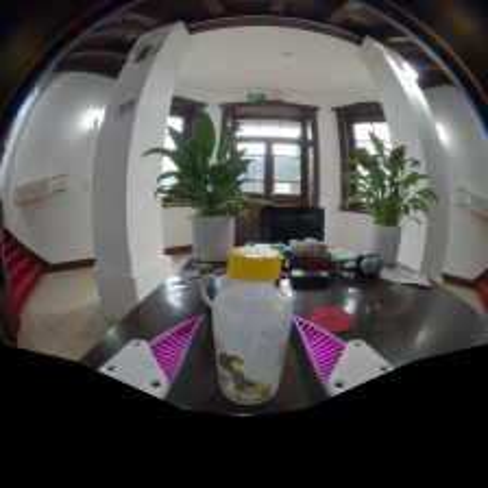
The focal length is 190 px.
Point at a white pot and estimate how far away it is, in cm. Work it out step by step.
Position in the image: (212, 236)
Opposite edges: (194, 238), (234, 238)
Apparent size = 234 − 194 = 40 px
Actual size ≈ 13.8 cm
Distance = focal length × actual size ÷ apparent size = 190 × 13.8 ÷ 40 = 65.5 cm
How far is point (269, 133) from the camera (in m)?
3.465
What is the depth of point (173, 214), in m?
3.326
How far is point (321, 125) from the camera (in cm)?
292.0
